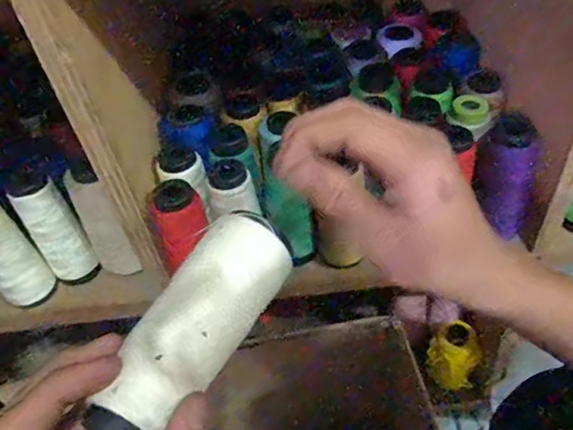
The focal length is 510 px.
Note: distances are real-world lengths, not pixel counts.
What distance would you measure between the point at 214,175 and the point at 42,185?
0.445 ft

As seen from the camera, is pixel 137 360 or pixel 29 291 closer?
pixel 137 360

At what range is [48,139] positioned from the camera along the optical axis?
413 millimetres

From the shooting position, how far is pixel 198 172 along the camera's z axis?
41.6 centimetres

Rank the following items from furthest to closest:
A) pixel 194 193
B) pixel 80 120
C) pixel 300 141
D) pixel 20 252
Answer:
pixel 20 252, pixel 194 193, pixel 80 120, pixel 300 141

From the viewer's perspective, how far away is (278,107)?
0.473 m

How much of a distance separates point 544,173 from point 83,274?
41.3 cm

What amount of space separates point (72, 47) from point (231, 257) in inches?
6.36

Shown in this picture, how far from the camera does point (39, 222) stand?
1.408 ft

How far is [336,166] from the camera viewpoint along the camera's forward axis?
0.224 meters

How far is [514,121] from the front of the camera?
41.5cm

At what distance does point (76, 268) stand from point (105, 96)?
0.194m

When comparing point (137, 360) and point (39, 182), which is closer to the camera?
point (137, 360)

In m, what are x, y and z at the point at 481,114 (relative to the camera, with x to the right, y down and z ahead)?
(0.167, -0.086, 0.424)

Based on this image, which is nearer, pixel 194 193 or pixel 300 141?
pixel 300 141

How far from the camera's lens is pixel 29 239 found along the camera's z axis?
0.443 meters

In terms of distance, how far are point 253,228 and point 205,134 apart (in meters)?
0.218

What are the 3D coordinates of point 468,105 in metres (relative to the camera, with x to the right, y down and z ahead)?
(0.158, -0.095, 0.429)

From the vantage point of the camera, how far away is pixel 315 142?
0.222 meters

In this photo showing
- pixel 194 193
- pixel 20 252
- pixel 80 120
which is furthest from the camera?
pixel 20 252

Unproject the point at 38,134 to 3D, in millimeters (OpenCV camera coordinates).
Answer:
(-191, -62, 409)

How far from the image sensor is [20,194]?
410 millimetres
